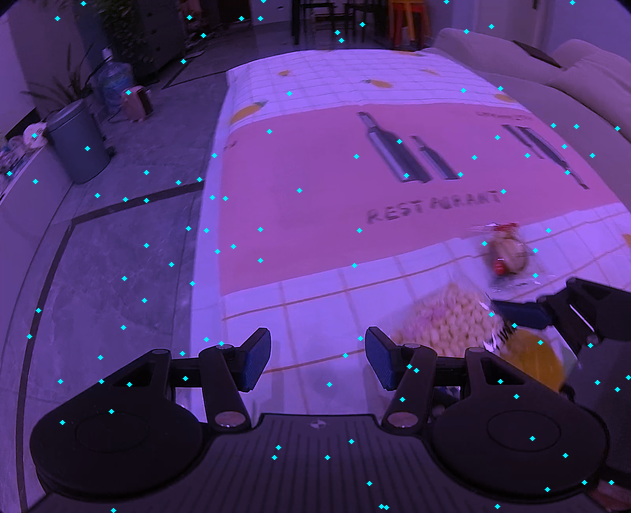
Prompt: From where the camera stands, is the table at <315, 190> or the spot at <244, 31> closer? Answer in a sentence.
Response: The nearer one is the table at <315, 190>.

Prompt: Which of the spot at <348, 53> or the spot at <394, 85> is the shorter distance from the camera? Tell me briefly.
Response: The spot at <394, 85>, by the look of it.

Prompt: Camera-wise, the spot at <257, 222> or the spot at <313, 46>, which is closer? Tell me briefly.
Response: Should be the spot at <257, 222>.

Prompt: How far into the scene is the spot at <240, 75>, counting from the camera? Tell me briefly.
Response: Close to 61.6 cm.

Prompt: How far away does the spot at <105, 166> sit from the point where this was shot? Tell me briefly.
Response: Maybe 114.0 cm.

